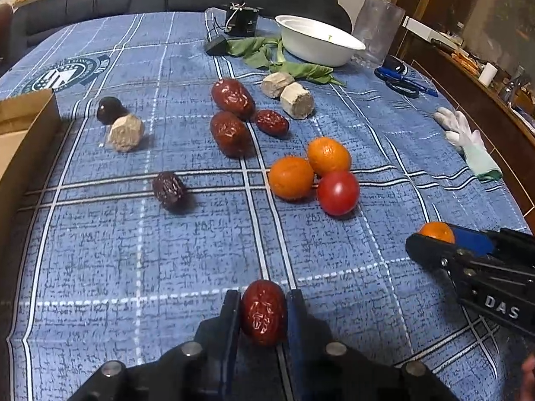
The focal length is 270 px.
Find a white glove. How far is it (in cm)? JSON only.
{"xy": [469, 144], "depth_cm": 27.6}
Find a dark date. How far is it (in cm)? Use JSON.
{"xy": [168, 189], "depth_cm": 14.7}
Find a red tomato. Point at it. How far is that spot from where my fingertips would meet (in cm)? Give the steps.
Where the fingertips would meet: at (261, 298), depth ≈ 13.1 cm
Red tomato: at (339, 191), depth ≈ 16.3 cm
Ahead = object depth − fingertip depth = 16.3 − 13.1 = 3.2 cm
Right of the fingertips ≈ 4.9 cm
Down from the fingertips ≈ -5.8 cm
Straight-line distance = √(ahead² + right² + down²) = √(3.2² + 4.9² + (-5.8)²) = 8.2 cm
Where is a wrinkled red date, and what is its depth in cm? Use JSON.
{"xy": [264, 312], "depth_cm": 11.1}
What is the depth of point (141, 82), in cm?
23.5
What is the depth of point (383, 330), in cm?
13.9
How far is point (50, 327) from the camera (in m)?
0.101
